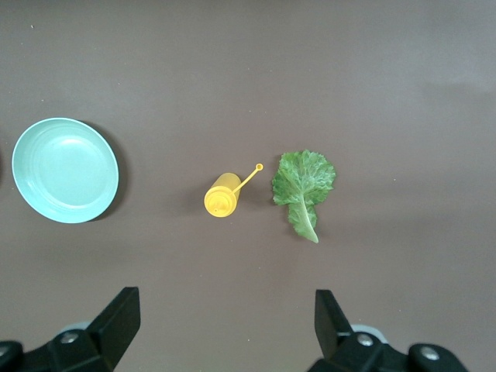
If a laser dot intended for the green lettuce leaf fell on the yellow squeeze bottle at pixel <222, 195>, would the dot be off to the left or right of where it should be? left
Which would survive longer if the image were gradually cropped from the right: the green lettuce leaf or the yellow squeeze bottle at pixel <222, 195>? the yellow squeeze bottle
